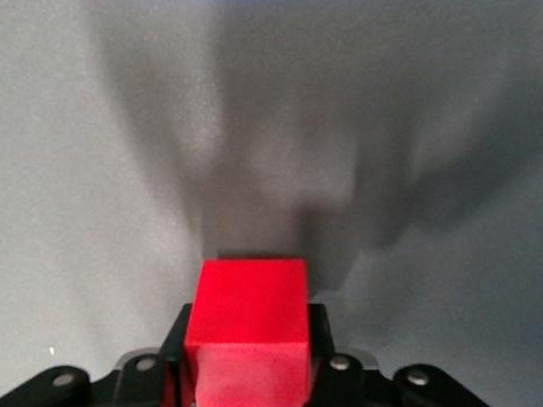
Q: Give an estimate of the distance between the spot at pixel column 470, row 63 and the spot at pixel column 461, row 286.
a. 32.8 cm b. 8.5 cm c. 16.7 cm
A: b.
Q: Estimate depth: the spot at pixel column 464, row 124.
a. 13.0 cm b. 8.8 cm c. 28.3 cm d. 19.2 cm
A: a.
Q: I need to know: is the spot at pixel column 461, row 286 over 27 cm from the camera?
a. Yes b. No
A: b.
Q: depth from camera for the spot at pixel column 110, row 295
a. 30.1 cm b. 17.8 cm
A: b.
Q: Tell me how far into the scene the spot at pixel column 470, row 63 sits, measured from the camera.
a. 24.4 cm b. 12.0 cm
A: b.
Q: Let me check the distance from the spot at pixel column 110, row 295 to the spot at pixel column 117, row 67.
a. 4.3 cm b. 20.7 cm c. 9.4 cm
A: c.
